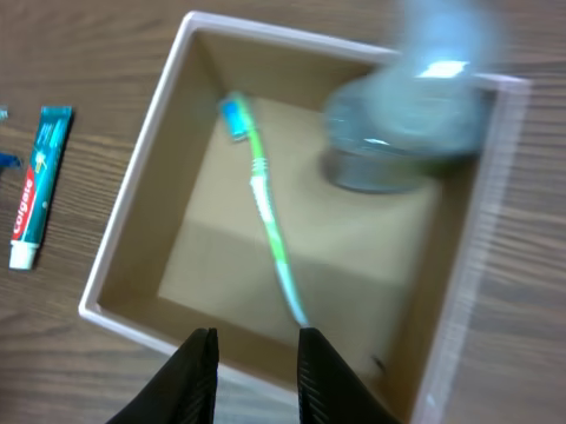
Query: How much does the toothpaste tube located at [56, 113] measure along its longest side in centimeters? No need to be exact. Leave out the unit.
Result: 14
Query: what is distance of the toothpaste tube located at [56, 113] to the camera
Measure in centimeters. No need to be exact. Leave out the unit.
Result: 34
